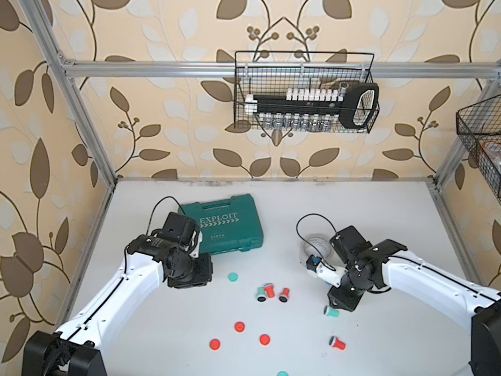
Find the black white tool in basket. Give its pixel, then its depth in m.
(356, 106), 0.850 m
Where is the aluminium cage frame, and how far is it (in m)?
(500, 70), 0.918 m
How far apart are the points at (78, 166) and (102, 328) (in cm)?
76.7
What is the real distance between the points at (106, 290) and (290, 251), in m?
0.611
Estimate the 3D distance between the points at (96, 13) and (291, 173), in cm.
73.8
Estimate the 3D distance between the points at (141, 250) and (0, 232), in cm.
38.7
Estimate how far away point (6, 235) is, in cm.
76.4
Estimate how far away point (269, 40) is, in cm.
88.8
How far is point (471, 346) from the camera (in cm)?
47.6
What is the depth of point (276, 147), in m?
1.159
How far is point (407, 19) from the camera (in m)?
0.848
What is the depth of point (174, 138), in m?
1.132
